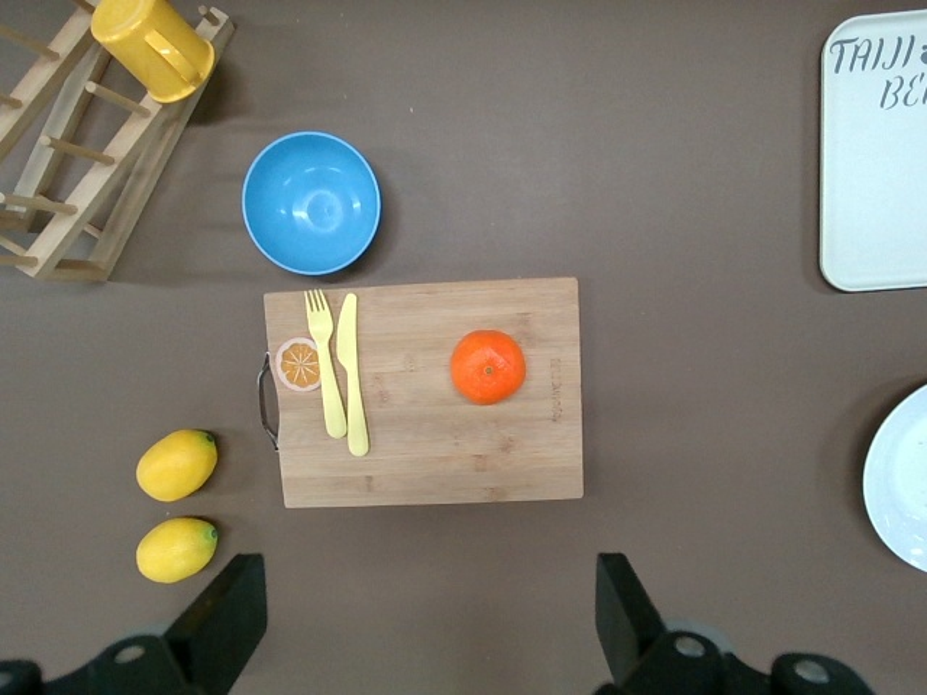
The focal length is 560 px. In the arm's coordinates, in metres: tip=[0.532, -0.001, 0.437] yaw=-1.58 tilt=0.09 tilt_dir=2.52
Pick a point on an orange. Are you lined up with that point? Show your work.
Orange: pixel (485, 368)
Spot straight below the gripper: (477, 356)
Gap right in the image: about 0.008 m
Gap up in the image: about -0.011 m
Image right, in the arm's axes = (cos(yaw), sin(yaw)) = (cos(-1.58), sin(-1.58)) = (-0.009, -1.000)
Image up, in the arm's axes = (-sin(yaw), cos(yaw)) = (1.000, -0.009)
Move = gap right * image right + gap up * image up = 0.008 * (-0.009, -1.000) + (-0.011) * (1.000, -0.009) = (-0.011, -0.008) m
Target = tip + move = (0.532, -0.001) + (-0.011, -0.008) = (0.521, -0.009) m
Distance to move = sqrt((-0.011)^2 + (-0.008)^2) = 0.014 m
Lined up (within 0.02 m)? 0.014 < 0.02, so yes
